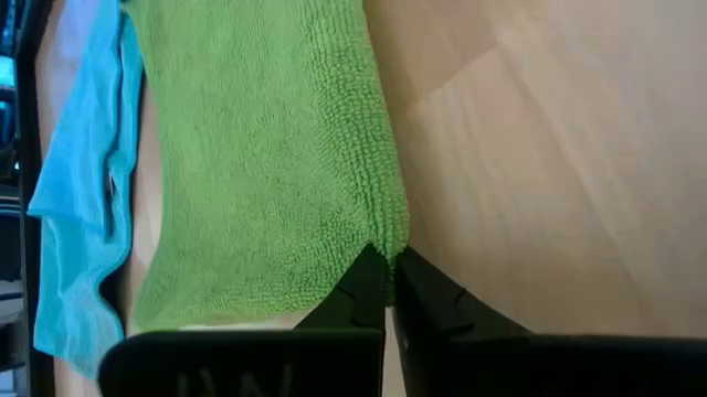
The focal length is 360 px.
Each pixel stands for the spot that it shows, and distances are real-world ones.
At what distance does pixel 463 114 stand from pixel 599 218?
0.152 feet

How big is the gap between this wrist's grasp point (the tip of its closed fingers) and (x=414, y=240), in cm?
1.3

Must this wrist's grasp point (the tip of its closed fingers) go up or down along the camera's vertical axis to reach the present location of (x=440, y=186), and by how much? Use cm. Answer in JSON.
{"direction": "up", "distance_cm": 2.4}

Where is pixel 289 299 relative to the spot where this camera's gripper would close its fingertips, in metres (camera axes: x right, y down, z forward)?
(-0.037, 0.020, 0.032)

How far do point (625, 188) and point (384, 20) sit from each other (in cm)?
9.3

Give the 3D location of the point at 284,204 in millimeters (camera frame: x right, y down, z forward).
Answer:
(-30, 1, 148)

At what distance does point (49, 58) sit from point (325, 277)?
1.825 ft

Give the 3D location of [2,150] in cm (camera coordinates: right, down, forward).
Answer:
(-46.3, -6.7, 46.3)

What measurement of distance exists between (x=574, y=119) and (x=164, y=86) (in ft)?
0.755

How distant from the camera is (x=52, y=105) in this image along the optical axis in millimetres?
440

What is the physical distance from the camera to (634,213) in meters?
0.082

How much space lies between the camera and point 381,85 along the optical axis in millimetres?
128

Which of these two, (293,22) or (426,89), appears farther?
(293,22)

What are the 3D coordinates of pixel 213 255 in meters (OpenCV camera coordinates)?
(-0.073, 0.027, 0.181)

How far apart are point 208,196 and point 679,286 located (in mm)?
187

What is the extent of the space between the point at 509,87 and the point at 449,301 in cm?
6.5

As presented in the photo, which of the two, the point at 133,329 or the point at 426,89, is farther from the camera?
the point at 133,329

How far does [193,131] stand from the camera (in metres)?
0.201

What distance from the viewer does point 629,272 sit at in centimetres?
8.2

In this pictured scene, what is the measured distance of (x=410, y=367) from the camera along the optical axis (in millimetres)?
81

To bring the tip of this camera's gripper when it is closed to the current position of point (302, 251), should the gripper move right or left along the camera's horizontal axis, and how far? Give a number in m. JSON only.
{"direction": "left", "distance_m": 0.031}

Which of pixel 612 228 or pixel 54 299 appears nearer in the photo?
pixel 612 228

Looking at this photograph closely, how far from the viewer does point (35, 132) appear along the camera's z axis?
484 mm

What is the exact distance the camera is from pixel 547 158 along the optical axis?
9.3 centimetres

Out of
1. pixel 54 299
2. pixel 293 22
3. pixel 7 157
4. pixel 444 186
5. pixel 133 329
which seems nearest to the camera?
pixel 444 186

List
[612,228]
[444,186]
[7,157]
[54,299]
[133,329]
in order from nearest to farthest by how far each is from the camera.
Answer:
[612,228], [444,186], [133,329], [54,299], [7,157]

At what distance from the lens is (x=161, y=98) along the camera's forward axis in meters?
0.228
